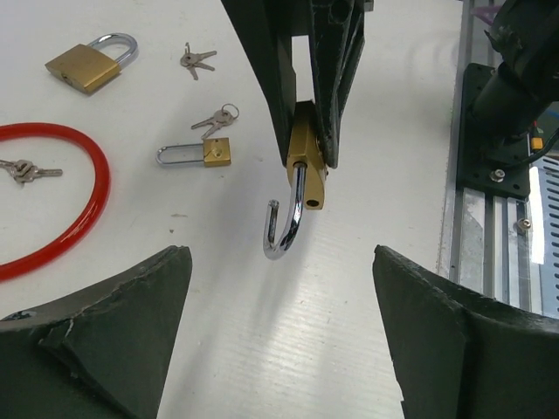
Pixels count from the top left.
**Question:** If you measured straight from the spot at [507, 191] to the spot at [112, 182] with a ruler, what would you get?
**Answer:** roughly 38.7 centimeters

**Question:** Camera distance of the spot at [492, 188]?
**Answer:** roughly 33.9 centimeters

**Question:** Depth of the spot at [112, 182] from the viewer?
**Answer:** roughly 32.6 centimeters

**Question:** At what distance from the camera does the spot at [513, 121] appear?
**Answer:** roughly 34.4 centimeters

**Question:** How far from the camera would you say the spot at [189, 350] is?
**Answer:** roughly 25.5 centimeters

